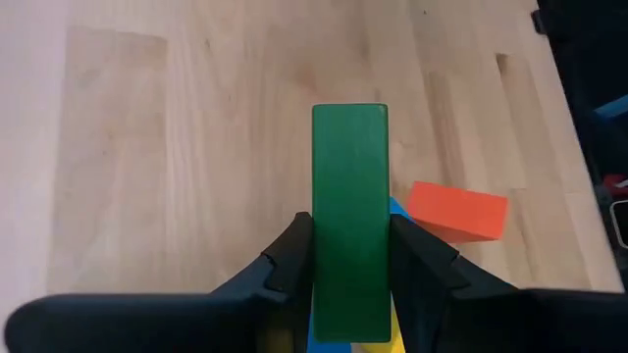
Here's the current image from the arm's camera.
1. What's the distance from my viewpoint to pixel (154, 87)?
175 millimeters.
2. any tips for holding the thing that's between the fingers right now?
Grip its long sides evenly, keep it level
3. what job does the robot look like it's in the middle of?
It seems to be picking up or placing a green block among other coloured blocks.
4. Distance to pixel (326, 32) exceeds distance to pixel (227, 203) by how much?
54 millimeters.
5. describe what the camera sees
Two black gripper fingers hold a green rectangular block over a light wooden table, with an orange-red block and parts of blue and yellow pieces nearby.
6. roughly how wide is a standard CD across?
About 12 cm
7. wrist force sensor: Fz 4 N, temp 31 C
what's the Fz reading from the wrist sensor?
The wrist sensor reads an Fz of 4 N.
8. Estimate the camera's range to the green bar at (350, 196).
98 millimeters.
